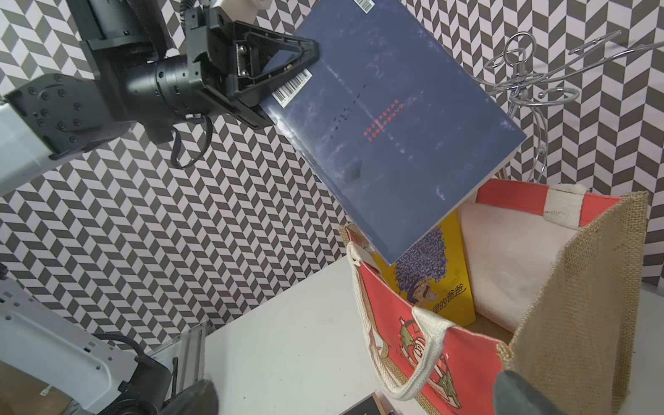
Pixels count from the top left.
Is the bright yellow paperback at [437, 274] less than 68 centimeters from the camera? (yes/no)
yes
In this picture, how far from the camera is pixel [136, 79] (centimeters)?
It's roughly 28.8 centimeters from the lens.
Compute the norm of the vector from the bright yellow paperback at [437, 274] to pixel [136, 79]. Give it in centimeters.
I get 41.8 centimeters.
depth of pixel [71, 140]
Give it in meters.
Somewhere near 0.286 meters.
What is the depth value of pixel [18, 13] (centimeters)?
Close to 49.3 centimeters.
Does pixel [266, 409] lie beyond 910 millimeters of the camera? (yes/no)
no
